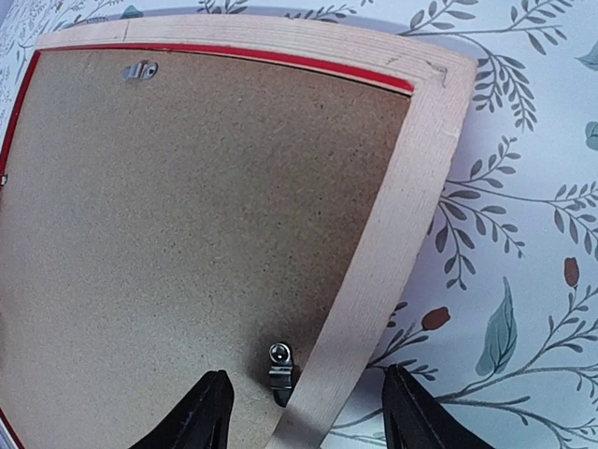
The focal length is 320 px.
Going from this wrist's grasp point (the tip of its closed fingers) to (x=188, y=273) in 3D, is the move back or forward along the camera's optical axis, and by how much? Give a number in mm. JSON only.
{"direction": "forward", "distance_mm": 25}

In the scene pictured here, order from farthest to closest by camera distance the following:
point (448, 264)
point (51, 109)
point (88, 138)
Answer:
point (51, 109) > point (88, 138) > point (448, 264)

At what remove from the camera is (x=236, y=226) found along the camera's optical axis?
11.3 cm

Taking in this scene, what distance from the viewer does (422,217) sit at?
0.277 ft

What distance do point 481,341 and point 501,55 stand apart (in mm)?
99

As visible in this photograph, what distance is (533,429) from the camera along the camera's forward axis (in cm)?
7.6

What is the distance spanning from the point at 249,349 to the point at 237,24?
0.126 metres

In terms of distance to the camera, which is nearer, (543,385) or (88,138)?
(543,385)

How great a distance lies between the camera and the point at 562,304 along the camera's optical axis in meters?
0.078

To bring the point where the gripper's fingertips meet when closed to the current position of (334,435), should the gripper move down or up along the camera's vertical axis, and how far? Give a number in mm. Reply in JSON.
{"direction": "down", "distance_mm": 28}

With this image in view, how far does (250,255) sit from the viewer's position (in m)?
0.111

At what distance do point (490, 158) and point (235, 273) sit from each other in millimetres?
96

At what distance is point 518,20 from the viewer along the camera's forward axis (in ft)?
0.276

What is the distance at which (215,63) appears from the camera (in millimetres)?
121

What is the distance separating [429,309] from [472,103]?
2.75 inches

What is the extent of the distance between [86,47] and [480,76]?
22.6cm

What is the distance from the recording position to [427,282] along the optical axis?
9.5 cm

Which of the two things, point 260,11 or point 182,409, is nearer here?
point 182,409

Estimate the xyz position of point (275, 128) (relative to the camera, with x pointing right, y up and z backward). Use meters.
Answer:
(-0.009, 0.034, -0.111)

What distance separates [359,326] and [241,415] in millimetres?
64

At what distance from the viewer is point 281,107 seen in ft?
0.361

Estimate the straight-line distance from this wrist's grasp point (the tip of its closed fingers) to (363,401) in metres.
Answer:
0.024

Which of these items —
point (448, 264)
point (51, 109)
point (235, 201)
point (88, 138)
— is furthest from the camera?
point (51, 109)

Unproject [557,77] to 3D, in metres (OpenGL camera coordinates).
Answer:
(0.092, 0.052, -0.080)

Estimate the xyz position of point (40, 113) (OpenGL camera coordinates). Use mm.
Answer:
(-196, 82, -175)

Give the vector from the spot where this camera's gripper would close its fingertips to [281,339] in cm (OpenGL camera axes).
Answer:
(-0.8, 1.2, -1.2)

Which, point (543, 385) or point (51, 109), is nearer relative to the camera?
point (543, 385)
